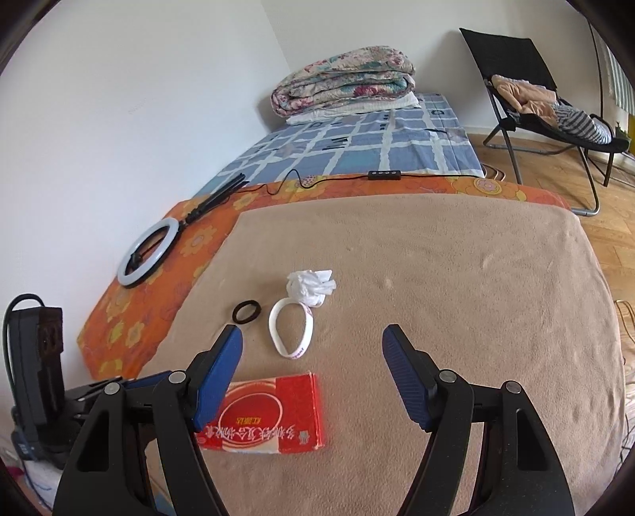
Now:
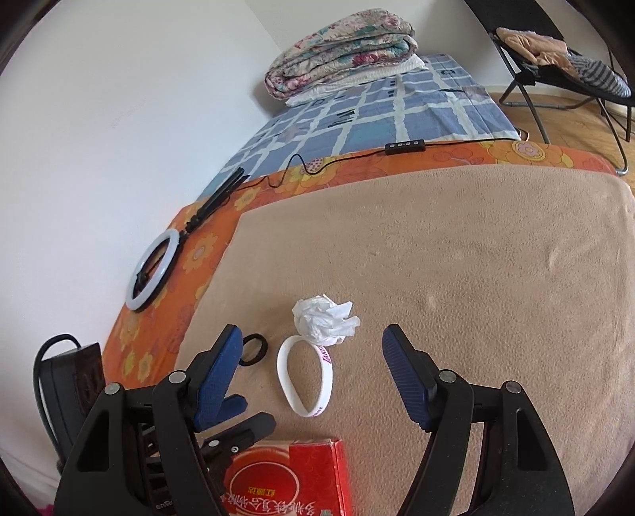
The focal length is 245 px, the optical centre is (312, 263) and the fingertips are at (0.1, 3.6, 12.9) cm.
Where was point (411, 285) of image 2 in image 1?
[374, 271]
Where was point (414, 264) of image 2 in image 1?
[377, 257]
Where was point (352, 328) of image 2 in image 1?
[330, 289]
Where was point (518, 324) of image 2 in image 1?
[453, 302]
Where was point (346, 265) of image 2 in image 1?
[327, 255]
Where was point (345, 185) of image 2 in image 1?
[331, 199]
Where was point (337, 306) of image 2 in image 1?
[321, 271]
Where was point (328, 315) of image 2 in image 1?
[316, 277]
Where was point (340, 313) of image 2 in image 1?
[323, 276]
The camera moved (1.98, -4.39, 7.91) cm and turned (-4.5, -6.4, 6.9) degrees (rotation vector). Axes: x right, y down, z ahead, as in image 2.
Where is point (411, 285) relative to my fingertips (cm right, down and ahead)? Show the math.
Match in image 1: (374, 271)
Lens distortion: small
Corrected for the turn = (374, 271) rotated by (4.5, 6.4, -6.9) degrees = (404, 242)
Parallax in y = 242 − 285 = -43 px
Pixels from centre = 242 − 263 = -21 px
Depth = (focal length × move down − pixels from centre × move ahead) / parallax = (245 × (-4.39) − (-21) × 7.91) / (-43) = (-1075.55 − (-166.11)) / (-43) = -909.44 / (-43) = 21.1 cm
Right of the camera ≈ 9.1 cm
Down from the camera ≈ 2.0 cm
From the fingertips = (right, down, depth) − fingertips = (9.1, 2.0, 21.1) − (0.1, 3.6, 12.9) = (9.0, -1.6, 8.2) cm
If I closed now, would that point be between the fingertips? no
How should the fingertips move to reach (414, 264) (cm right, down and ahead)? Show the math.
Match in image 1: (377, 257)
Lens distortion: small
Corrected for the turn = (377, 257) rotated by (4.5, 6.4, -6.9) degrees = (405, 227)
Parallax in y = 227 − 264 = -37 px
Pixels from centre = 227 − 263 = -36 px
Depth = (focal length × move down − pixels from centre × move ahead) / parallax = (245 × (-4.39) − (-36) × 7.91) / (-37) = (-1075.55 − (-284.76)) / (-37) = -790.79 / (-37) = 21.4 cm
Right of the camera ≈ 9.5 cm
Down from the camera ≈ 0.1 cm
From the fingertips = (right, down, depth) − fingertips = (9.5, 0.1, 21.4) − (0.1, 3.6, 12.9) = (9.4, -3.5, 8.5) cm
If I closed now, would that point be between the fingertips? no
